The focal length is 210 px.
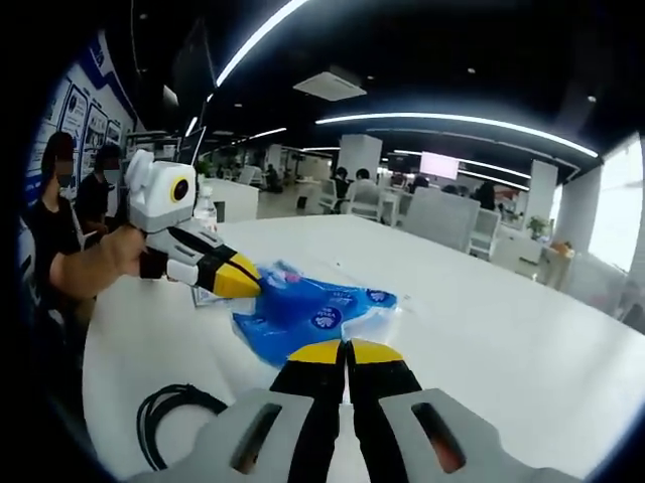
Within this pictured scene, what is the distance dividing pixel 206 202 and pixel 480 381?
60.9 cm

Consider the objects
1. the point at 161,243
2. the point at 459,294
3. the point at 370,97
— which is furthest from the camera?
the point at 370,97

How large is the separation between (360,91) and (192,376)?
150.06 inches

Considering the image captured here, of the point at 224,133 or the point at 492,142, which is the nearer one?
the point at 492,142

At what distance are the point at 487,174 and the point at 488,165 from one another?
233mm

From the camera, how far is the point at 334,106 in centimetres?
395.6

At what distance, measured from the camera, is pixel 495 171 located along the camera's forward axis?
3936mm

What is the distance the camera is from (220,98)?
11.141ft

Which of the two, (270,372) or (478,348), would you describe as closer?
(270,372)

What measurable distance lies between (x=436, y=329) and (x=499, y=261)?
291.3cm

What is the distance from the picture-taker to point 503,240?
7.818 feet

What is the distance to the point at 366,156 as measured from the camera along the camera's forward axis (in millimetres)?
5022

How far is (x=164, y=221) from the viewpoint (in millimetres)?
149

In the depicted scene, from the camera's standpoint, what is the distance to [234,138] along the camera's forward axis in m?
4.794

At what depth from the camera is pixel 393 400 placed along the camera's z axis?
55mm

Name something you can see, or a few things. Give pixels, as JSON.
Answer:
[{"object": "cable coil", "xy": [173, 418]}, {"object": "water bottle", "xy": [208, 214]}]

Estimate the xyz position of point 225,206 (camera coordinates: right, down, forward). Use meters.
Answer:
(-1.192, -0.402, 1.917)

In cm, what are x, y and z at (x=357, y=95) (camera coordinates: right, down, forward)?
(25.0, -259.1, 299.5)
